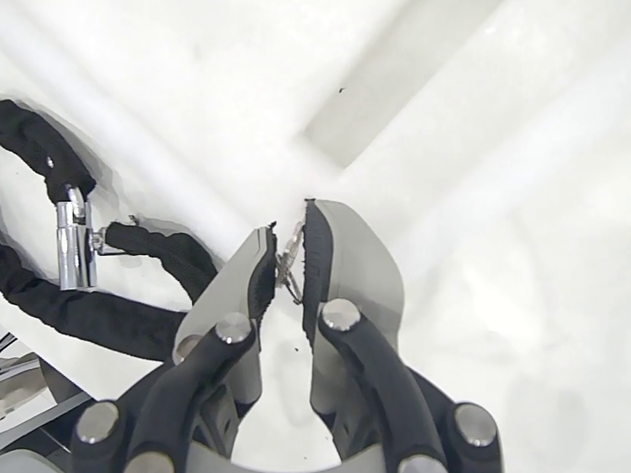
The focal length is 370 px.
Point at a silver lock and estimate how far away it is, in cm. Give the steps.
Location: (74, 248)
Opposite edges: (71, 187), (78, 289)
Span in the image = √((78 - 71)² + (289 - 187)²) = 102 px
Real span ≈ 5.6 cm
Depth = focal length · real span / span in the image = 370 · 5.6 / 102 = 20.3 cm
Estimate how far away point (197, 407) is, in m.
0.069
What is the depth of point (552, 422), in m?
0.191
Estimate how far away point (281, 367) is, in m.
0.238
